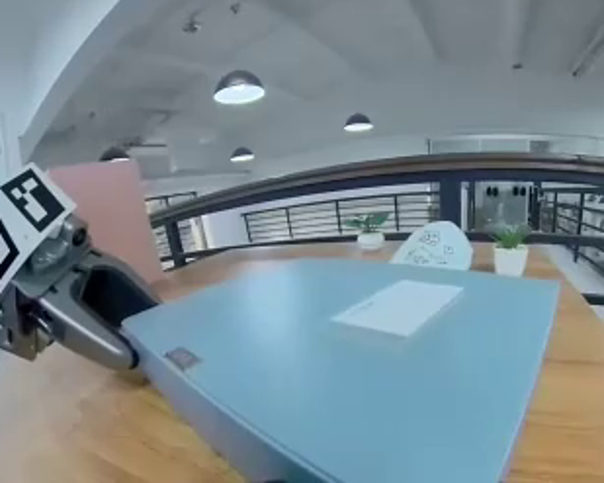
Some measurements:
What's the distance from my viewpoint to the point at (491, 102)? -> Somewhere near 5162 mm.
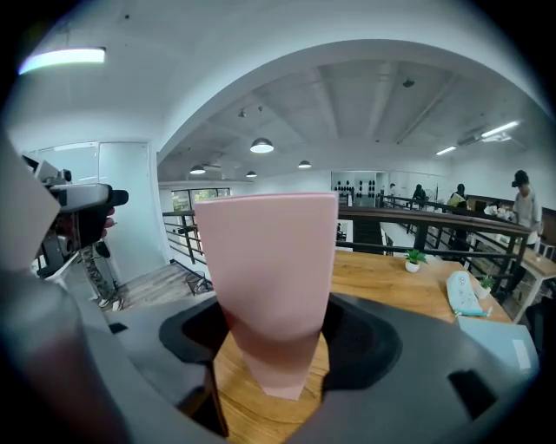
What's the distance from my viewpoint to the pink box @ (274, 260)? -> Somewhere near 52 mm.
